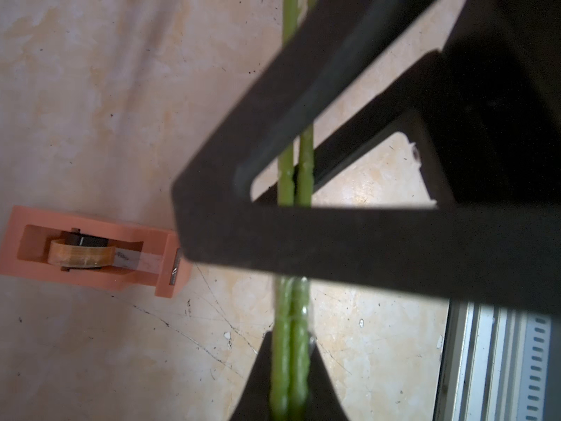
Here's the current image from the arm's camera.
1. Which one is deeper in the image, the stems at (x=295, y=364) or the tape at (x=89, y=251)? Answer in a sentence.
The tape is more distant.
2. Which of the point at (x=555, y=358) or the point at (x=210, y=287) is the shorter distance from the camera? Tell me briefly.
The point at (x=210, y=287), I think.
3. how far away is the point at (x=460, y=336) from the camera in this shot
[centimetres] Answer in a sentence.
Its depth is about 27.3 centimetres.
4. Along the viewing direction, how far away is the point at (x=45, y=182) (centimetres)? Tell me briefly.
Depth: 21.7 centimetres.
